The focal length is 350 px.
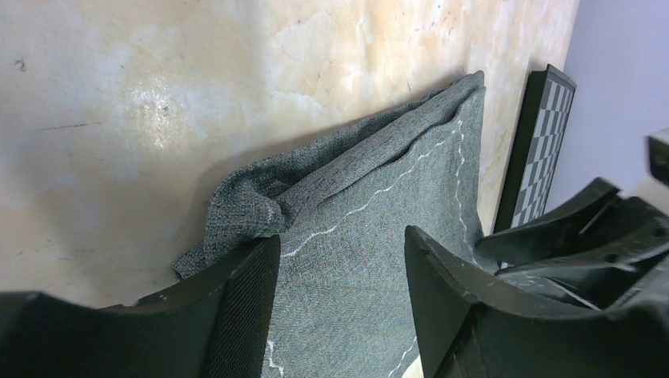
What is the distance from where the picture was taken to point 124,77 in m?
0.098

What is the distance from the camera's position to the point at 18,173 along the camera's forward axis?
0.281 feet

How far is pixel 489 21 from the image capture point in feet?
0.935

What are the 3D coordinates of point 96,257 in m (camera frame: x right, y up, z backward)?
(-0.071, -0.021, -0.103)

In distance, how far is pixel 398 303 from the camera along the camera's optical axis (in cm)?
27.2

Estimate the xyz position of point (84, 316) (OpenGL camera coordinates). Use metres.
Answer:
(-0.030, -0.015, -0.041)

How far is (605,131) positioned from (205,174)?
746 millimetres

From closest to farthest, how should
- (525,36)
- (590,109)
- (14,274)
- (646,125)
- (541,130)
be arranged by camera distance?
(14,274) → (525,36) → (541,130) → (646,125) → (590,109)

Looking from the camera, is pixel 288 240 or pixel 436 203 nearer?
pixel 288 240

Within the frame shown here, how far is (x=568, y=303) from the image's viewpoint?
0.260 metres

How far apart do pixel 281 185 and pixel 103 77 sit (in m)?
0.071

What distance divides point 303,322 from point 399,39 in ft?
0.540

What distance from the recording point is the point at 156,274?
4.68 inches

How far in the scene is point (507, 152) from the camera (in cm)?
42.9

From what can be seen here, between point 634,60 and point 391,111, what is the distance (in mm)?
628

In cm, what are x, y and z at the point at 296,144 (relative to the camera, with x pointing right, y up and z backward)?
(-1.7, 2.0, -15.4)

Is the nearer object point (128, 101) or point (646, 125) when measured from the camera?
point (128, 101)

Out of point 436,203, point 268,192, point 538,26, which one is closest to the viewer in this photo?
point 268,192

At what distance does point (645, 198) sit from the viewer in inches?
10.48

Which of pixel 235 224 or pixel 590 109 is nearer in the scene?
pixel 235 224

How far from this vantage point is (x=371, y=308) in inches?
9.45

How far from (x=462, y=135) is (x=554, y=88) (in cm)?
29.7

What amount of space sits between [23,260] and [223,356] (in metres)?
0.060
